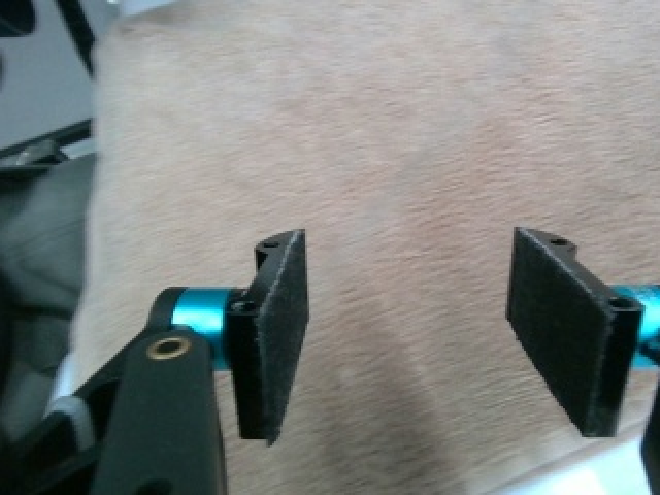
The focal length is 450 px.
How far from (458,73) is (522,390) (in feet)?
0.527

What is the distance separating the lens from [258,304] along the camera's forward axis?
76 mm

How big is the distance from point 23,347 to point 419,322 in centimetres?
26.6

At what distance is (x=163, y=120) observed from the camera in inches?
10.07

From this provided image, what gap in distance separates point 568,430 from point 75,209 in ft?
1.140

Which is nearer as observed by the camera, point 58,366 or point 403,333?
point 403,333

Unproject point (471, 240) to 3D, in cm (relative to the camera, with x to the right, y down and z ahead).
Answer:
(5.3, -0.3, 16.4)

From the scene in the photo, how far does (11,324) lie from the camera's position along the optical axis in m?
0.299

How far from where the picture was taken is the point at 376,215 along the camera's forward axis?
0.182 metres

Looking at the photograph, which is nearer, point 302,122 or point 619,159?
point 619,159

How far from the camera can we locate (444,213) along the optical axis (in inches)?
6.84

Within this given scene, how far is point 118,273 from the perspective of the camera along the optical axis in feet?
0.646

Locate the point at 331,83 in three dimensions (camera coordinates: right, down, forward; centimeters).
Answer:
(0.1, -8.8, 24.2)

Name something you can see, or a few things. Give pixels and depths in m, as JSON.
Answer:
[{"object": "towel", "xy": [442, 135], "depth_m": 0.200}]

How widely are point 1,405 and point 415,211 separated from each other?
25.5 centimetres

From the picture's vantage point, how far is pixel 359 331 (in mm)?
155

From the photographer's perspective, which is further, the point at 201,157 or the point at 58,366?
the point at 58,366

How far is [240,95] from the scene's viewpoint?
0.254 metres
